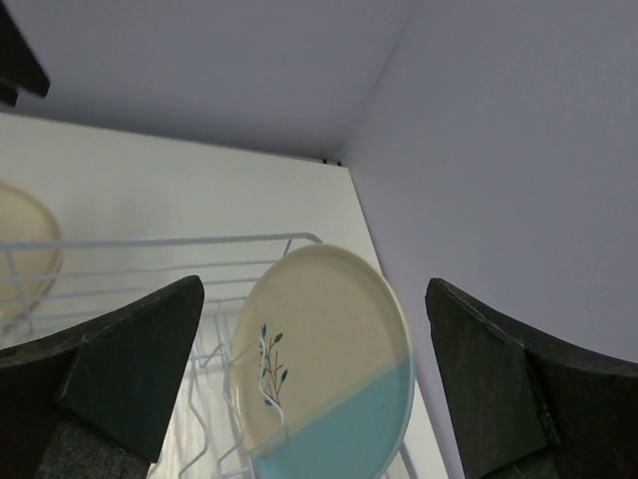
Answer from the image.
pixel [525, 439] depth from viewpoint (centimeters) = 7.5
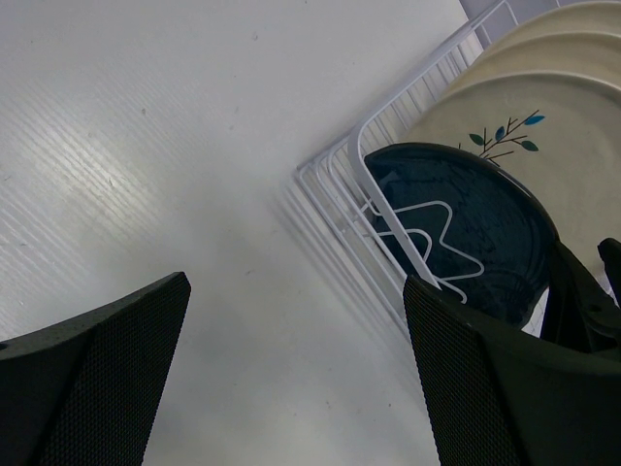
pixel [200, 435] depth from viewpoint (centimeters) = 27.9
